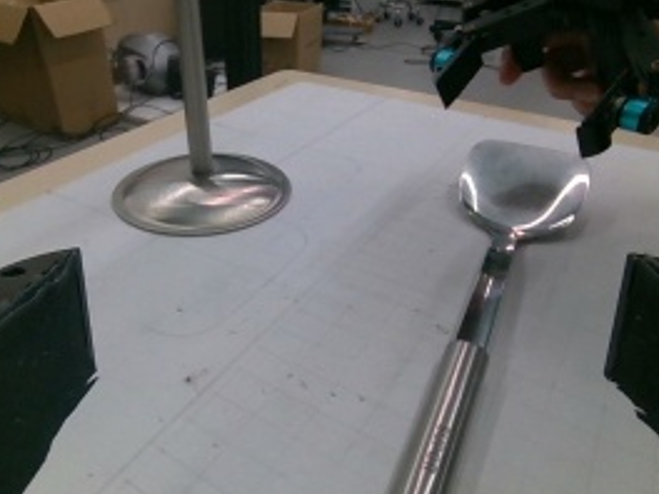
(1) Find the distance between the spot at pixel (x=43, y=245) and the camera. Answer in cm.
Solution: ~37.8 centimetres.
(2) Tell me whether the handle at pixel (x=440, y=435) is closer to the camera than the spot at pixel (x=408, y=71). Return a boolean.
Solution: True
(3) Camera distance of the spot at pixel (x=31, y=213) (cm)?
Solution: ~41.9 centimetres.
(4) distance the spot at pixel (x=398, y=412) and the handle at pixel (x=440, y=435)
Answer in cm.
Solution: ~2.7 centimetres.
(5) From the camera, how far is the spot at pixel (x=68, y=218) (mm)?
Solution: ~413 millimetres.
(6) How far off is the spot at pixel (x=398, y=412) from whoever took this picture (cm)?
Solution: ~26.5 centimetres.
